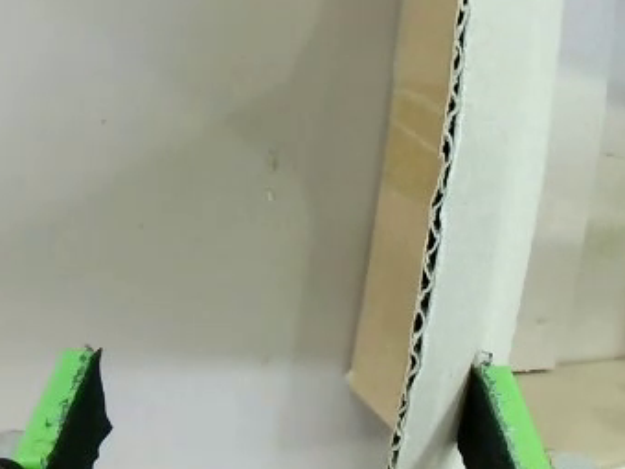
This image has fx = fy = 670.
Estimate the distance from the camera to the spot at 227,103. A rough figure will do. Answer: 0.27 m.
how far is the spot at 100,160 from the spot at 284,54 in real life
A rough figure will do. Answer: 0.09 m.
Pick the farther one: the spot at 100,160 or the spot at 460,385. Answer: The spot at 100,160.
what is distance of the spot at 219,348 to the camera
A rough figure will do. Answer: 0.29 m.
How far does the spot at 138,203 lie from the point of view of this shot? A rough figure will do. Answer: 0.26 m.
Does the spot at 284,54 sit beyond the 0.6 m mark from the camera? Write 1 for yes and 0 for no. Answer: 0
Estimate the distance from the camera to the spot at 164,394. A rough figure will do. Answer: 0.29 m.
